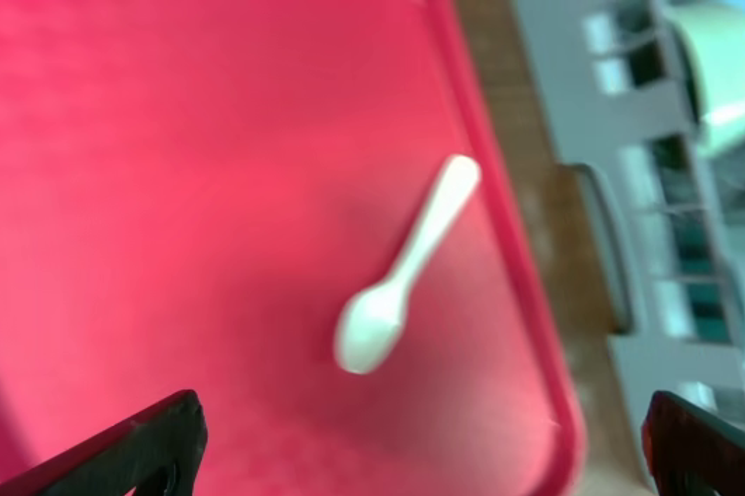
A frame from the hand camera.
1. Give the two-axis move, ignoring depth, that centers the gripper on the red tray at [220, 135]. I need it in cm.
I'd say 10.6 centimetres left and 2.5 centimetres up.
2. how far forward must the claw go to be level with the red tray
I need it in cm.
Roughly 16.4 centimetres ahead of the tips.
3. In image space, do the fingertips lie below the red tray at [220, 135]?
Yes.
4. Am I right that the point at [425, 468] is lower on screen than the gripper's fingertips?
Yes.
